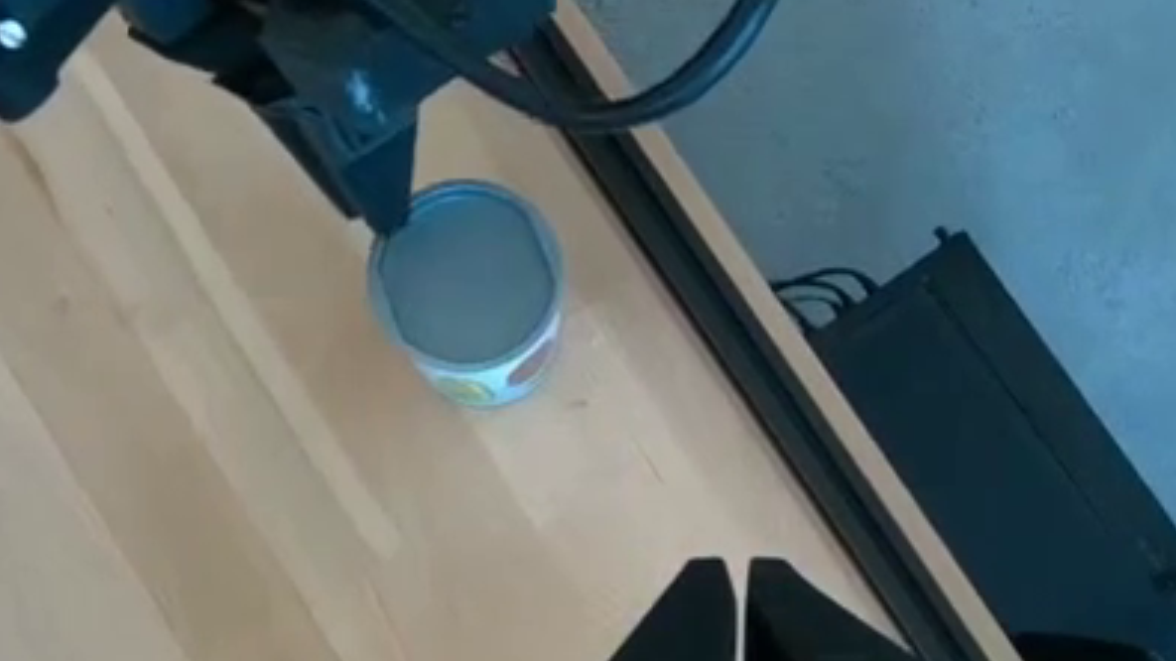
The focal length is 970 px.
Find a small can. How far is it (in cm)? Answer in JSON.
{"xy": [465, 269], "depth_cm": 32.7}
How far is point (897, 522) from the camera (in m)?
0.390
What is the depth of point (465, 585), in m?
0.392
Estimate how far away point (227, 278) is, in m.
0.396
